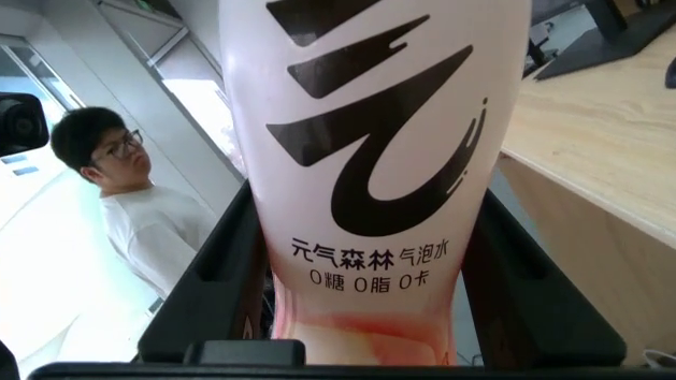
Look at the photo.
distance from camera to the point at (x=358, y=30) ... 5.7 cm
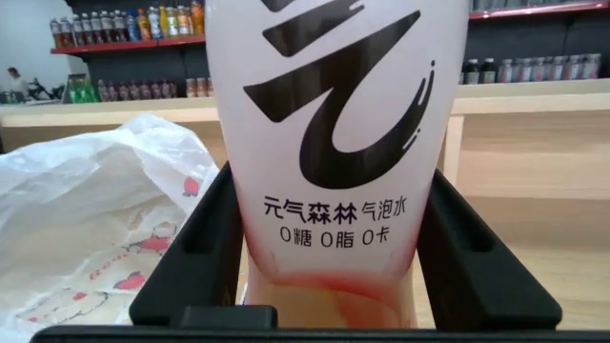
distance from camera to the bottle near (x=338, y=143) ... 6.8 cm
